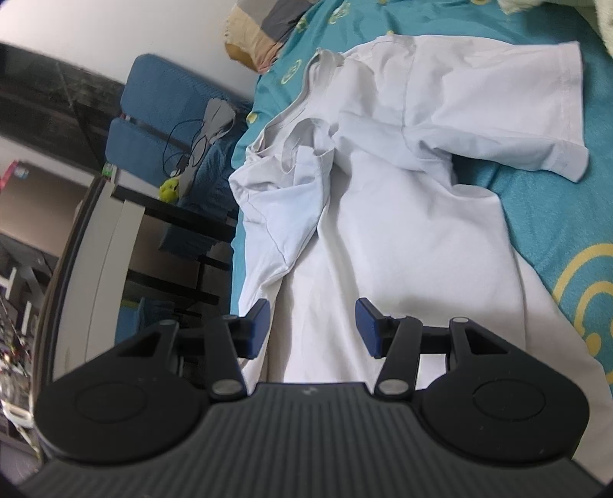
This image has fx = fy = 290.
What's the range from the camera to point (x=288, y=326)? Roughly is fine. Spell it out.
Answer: Twenty-seven centimetres.
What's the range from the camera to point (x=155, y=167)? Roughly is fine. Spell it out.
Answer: One hundred thirty-two centimetres.
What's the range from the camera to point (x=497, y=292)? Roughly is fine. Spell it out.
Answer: Thirteen centimetres.
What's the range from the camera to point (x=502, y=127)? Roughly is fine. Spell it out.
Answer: Sixteen centimetres.
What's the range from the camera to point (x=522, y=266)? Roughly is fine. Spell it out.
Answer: Thirteen centimetres.
